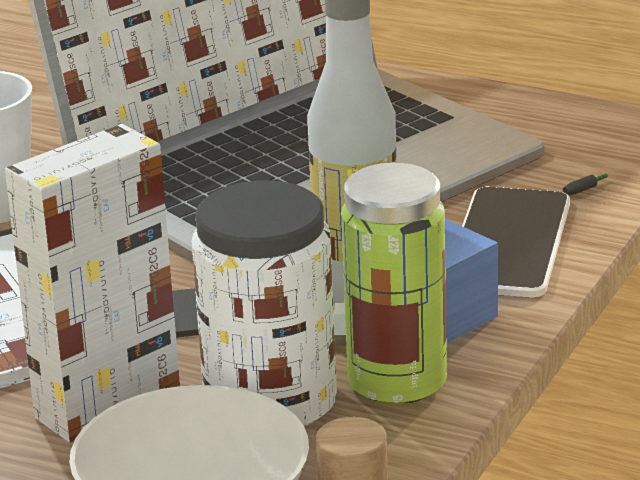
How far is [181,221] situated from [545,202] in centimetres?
27.3

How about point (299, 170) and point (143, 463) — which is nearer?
point (143, 463)

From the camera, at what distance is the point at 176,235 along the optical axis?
1639 mm

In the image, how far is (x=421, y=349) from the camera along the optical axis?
56.14 inches

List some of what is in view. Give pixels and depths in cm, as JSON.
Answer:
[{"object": "plug", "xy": [583, 184], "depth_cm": 169.4}]

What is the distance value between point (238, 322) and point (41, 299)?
12.4 cm

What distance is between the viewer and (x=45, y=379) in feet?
4.66

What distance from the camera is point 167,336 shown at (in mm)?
1447

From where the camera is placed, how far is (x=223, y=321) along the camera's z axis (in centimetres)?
138.6

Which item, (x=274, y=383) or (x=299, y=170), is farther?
(x=299, y=170)

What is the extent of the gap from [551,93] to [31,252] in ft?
2.04

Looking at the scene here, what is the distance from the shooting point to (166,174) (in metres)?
1.73

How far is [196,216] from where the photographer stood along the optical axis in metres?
1.39

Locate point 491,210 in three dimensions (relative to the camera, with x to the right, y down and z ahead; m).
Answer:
(0.128, -0.022, 1.662)

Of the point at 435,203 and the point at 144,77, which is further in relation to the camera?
the point at 144,77

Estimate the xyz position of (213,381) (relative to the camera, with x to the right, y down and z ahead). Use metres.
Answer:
(-0.068, 0.090, 1.418)

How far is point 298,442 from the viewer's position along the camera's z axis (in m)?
1.35

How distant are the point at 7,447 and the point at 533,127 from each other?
57.6 cm
